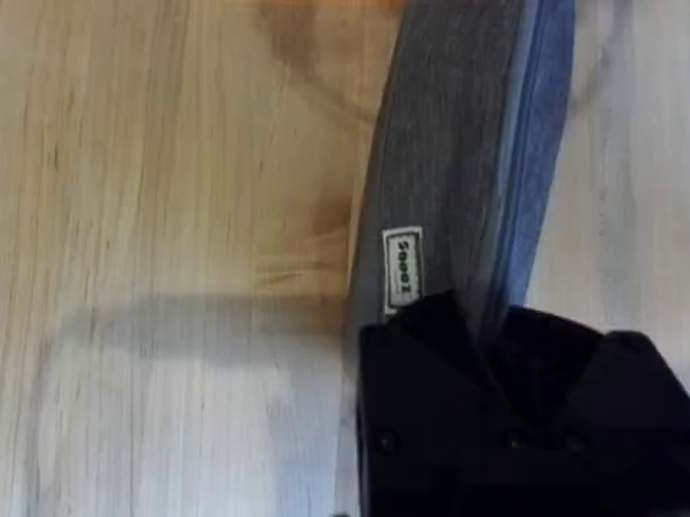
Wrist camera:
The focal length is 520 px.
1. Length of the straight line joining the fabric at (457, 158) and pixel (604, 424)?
The distance from the fabric at (457, 158) to pixel (604, 424) is 9.1 cm.
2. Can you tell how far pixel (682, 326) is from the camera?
The camera sees pixel (682, 326) at a depth of 28.4 cm.
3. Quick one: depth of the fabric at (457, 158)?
The distance from the camera to the fabric at (457, 158) is 16.3 cm.
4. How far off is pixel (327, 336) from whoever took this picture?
The depth at pixel (327, 336) is 26.0 cm.
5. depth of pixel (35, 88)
In camera coordinates, pixel (35, 88) has a depth of 26.1 cm.
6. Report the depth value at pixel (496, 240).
Pixel (496, 240) sits 14.9 cm from the camera.
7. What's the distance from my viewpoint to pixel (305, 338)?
Along the camera's viewing axis, pixel (305, 338) is 25.9 cm out.
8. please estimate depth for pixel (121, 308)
The depth of pixel (121, 308) is 25.1 cm.
